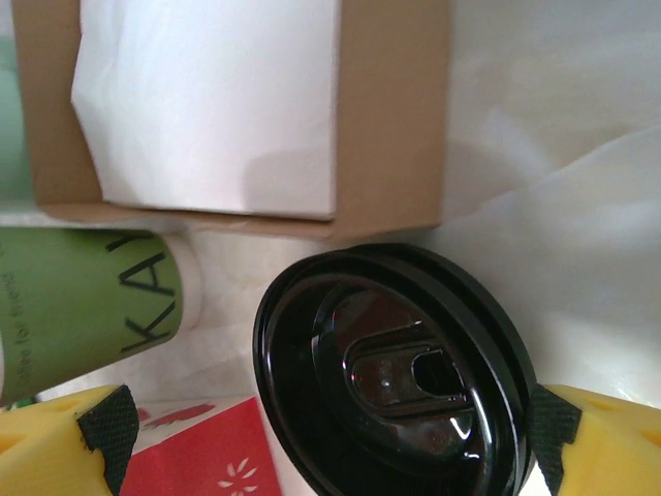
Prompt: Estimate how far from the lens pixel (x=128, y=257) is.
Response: 19.7 cm

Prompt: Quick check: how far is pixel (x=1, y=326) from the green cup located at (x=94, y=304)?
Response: 3.4 cm

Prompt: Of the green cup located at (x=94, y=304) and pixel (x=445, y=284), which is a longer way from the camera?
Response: the green cup located at (x=94, y=304)

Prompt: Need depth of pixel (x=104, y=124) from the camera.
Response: 20.9 cm

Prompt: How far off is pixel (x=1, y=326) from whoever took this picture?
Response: 14.7 cm

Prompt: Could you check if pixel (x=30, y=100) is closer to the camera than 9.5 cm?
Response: no

